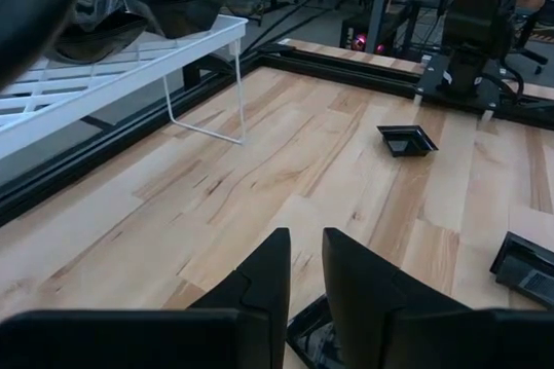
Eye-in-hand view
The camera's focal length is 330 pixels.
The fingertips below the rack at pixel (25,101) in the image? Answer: yes
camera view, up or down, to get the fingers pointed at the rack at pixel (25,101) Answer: up
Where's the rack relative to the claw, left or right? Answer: left
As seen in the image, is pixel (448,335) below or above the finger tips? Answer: below
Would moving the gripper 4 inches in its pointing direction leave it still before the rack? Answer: yes
